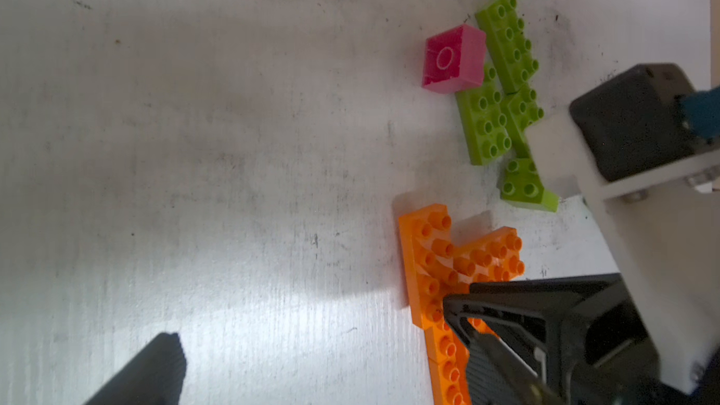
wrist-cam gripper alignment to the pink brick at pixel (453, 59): Right: 8 centimeters, up: 4 centimeters
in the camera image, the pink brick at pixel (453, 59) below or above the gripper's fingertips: Above
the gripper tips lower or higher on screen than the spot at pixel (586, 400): Higher
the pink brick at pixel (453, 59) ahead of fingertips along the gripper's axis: 15 centimeters
